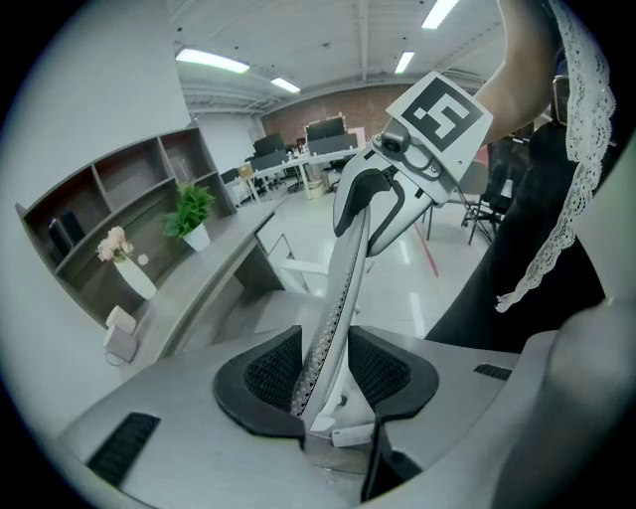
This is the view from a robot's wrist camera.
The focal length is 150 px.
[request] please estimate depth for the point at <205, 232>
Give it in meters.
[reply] I'd say 0.58m.
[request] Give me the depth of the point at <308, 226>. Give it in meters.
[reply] I'd estimate 2.01m.
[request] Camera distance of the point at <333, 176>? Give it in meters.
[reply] It's roughly 3.13m from the lens.
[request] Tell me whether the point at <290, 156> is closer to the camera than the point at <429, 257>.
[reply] No.
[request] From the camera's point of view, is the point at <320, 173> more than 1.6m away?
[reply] Yes.
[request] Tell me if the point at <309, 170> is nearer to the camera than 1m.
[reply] No.
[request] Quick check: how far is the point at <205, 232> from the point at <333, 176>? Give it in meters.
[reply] 3.16m or so.
